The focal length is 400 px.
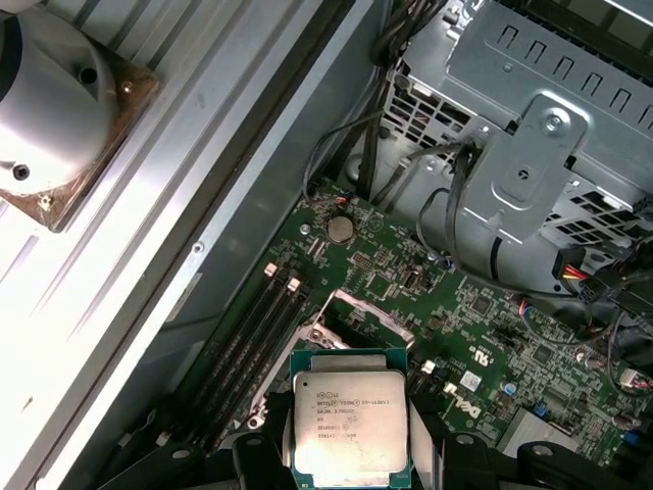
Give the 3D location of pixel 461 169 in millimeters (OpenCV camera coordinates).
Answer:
(83, -49, 247)

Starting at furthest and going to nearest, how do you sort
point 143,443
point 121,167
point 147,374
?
1. point 121,167
2. point 143,443
3. point 147,374

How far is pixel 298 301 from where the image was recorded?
1.025ft

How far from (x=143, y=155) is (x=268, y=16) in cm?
15.9

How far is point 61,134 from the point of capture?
30.0 cm

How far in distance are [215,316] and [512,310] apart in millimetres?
224

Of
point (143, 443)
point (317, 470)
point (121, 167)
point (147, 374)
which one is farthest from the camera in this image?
point (121, 167)

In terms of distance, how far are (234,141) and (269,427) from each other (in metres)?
0.114

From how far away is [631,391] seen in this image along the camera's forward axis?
30.0 centimetres

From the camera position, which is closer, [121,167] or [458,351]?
[458,351]

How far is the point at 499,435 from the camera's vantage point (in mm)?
301

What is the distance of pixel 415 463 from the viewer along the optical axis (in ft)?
0.431

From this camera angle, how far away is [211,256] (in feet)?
0.693

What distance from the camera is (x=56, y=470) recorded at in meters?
0.162

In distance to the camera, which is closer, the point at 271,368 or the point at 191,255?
the point at 191,255

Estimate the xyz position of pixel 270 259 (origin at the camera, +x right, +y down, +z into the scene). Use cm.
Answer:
(-4.4, 0.7, 31.6)

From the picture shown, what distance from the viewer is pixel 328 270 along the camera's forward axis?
1.034ft

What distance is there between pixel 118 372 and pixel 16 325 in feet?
0.795

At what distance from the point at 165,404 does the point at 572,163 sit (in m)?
0.326

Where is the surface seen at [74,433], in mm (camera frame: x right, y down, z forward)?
(-102, 74, 162)

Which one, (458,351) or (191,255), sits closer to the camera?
(191,255)

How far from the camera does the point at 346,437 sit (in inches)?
5.76

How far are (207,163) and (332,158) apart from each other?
0.341 feet
